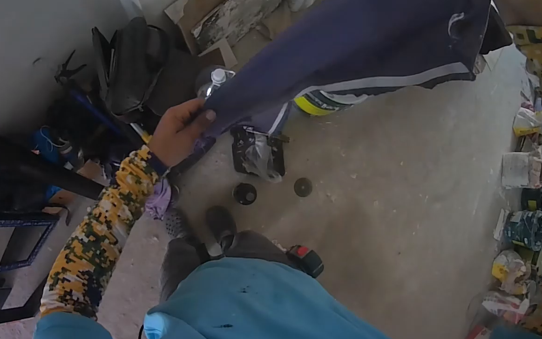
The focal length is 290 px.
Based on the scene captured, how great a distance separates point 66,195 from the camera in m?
1.112

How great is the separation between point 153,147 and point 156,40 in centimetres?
71.2

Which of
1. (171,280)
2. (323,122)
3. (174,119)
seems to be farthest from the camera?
(323,122)

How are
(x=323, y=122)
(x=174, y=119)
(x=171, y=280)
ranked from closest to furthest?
(x=174, y=119), (x=171, y=280), (x=323, y=122)

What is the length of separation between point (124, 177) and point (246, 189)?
2.728 feet

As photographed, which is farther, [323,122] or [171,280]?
[323,122]

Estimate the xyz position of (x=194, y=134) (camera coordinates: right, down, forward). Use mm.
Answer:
(-103, -49, 378)

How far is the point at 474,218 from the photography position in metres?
1.719

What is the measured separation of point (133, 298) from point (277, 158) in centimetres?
103.9

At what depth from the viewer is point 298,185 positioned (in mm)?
1451

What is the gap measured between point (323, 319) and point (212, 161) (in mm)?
1153

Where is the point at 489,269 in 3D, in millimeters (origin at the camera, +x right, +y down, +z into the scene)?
(1820, 735, 1723)

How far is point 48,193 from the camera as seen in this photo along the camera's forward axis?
99.2 centimetres

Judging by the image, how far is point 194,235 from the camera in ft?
4.145

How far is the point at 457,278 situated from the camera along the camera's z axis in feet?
5.477

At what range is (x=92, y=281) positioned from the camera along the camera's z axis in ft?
0.899

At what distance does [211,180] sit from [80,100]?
2.405ft

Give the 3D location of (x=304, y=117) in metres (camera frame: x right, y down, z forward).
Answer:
(0.167, -0.265, 1.420)

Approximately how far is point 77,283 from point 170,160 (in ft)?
0.658

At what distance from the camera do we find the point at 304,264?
1.961ft

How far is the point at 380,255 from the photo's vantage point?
151.5 cm
